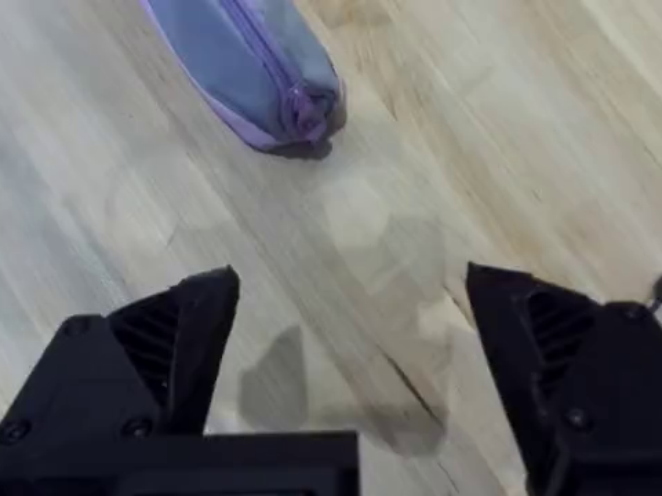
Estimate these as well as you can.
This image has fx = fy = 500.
Compute the norm of the vector from the point at (447, 22) to the point at (113, 303). Answer in inches. Leave out the unit. -> 12.5
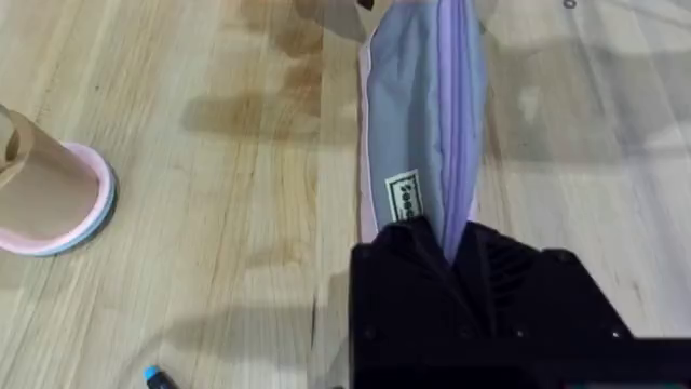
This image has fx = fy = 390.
Compute the norm of the vector from the point at (538, 45) to the point at (135, 228). Answer in inches. Leave out the unit. -> 13.9
